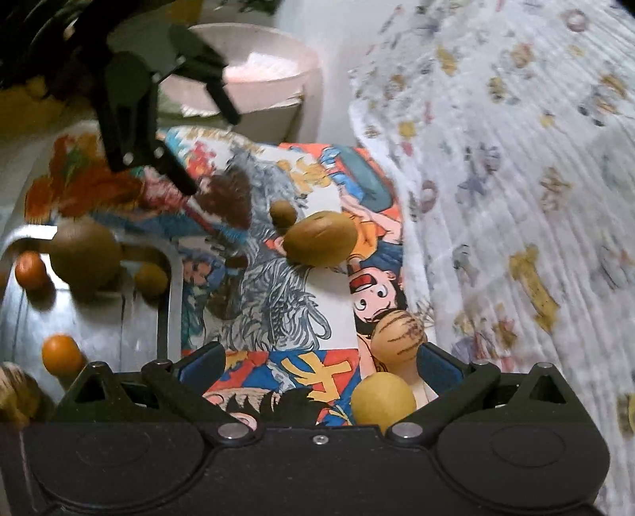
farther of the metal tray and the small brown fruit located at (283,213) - The small brown fruit.
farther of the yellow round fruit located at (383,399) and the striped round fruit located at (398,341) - The striped round fruit.
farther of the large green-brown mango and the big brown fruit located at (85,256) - The large green-brown mango.
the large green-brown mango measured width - 7 cm.
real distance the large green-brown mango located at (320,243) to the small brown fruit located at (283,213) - 6 cm.
